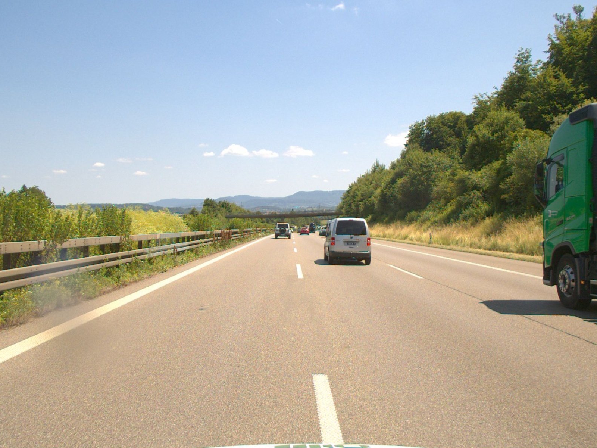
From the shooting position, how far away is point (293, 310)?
35.5ft

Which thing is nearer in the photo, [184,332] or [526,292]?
[184,332]

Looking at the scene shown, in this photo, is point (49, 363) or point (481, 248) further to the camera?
point (481, 248)

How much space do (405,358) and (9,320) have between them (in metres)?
5.76

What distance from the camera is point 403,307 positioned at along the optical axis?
11.5 meters

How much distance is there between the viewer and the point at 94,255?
1424 centimetres

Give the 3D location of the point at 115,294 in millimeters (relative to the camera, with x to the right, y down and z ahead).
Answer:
(-3980, 1455, 13030)

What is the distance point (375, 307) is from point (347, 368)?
16.4ft

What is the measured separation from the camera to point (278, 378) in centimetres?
604

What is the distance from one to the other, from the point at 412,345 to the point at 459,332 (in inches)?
54.6

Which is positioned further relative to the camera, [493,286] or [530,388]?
[493,286]

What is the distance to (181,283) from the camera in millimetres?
15507

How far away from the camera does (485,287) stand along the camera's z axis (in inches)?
606

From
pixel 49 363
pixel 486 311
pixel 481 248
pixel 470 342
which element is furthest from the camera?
pixel 481 248

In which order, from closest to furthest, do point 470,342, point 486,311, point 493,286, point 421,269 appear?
1. point 470,342
2. point 486,311
3. point 493,286
4. point 421,269

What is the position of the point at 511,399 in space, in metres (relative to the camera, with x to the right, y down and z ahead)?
(1.89, 1.48, 5.37)

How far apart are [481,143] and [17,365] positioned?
60.8 metres

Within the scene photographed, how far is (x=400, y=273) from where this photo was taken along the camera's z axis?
19.5m

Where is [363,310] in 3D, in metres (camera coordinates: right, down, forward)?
(1.18, 1.49, 11.02)

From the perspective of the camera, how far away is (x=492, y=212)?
52.6 metres

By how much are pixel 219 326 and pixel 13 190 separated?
4.65 metres

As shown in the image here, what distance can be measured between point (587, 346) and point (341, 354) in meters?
3.35

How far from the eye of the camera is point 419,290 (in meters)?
14.6
